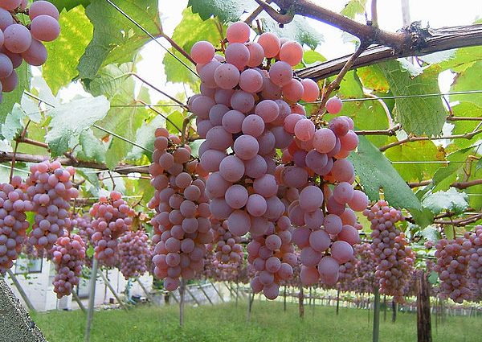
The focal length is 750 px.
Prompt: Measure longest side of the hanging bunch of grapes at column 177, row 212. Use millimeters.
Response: about 182 mm

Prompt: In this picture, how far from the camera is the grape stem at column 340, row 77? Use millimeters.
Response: about 757 mm

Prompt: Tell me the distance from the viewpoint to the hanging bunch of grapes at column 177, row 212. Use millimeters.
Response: about 921 mm

